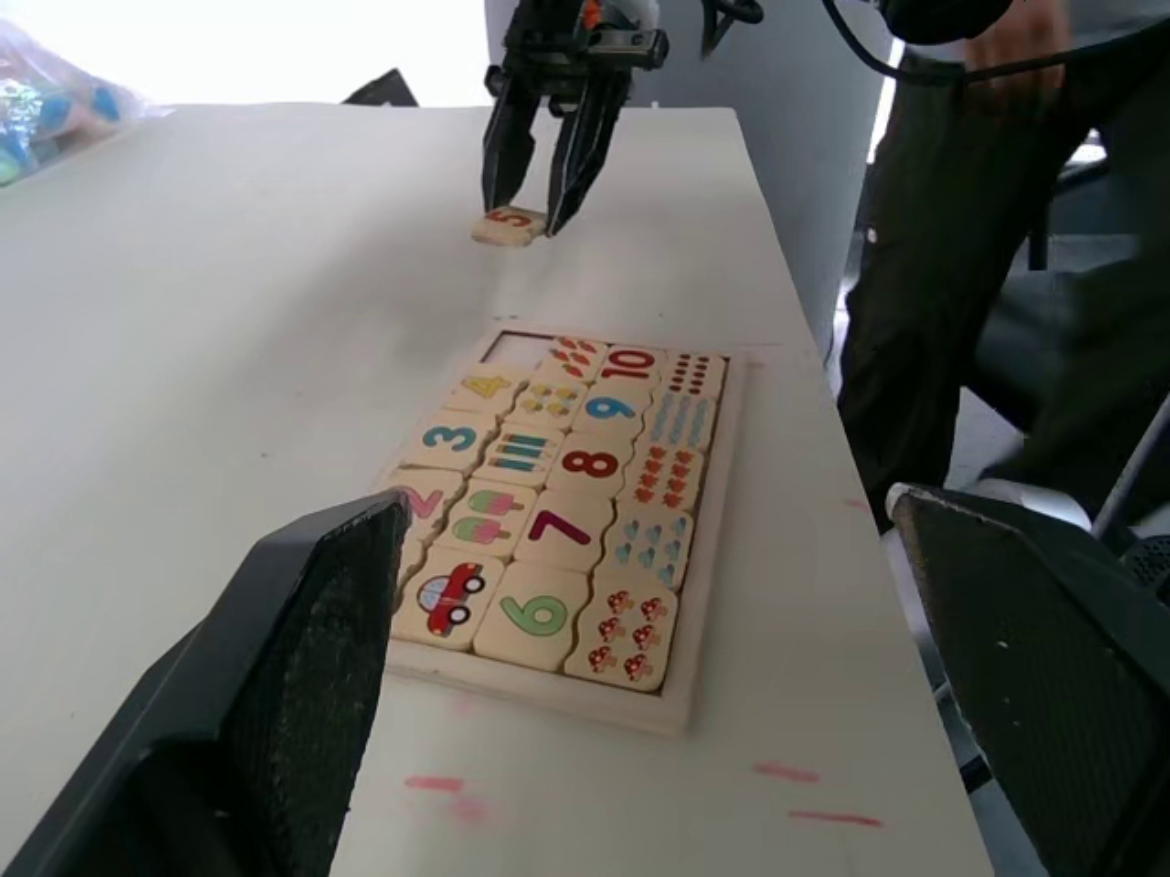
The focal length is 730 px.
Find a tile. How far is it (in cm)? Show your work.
Location: (538, 602)
Edge pixels: (493, 601), (573, 628)
Apparent size = √((573 − 493)² + (628 − 601)²) = 84 px
True size ≈ 2.6 cm
Distance = focal length × true size ÷ apparent size = 730 × 2.6 ÷ 84 = 22.6 cm
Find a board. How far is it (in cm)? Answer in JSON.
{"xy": [595, 485], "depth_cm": 26.6}
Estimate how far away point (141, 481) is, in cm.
27.2
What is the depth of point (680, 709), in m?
0.197
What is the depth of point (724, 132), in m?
0.756
